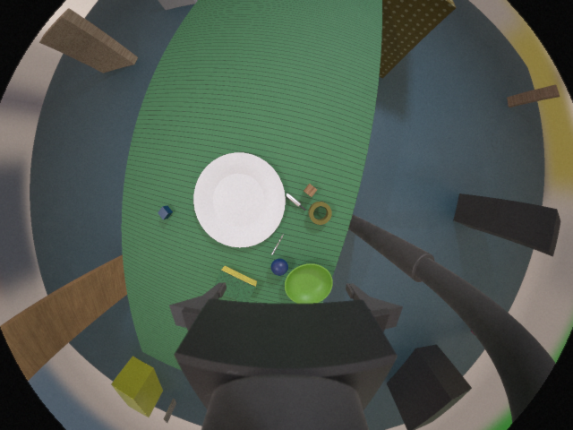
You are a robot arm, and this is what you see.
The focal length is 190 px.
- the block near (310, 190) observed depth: 39.5 centimeters
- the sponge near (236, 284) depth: 41.7 centimeters
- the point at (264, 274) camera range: 44.7 centimeters
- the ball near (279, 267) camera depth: 40.4 centimeters
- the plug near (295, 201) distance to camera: 40.9 centimeters
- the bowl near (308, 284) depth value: 44.8 centimeters
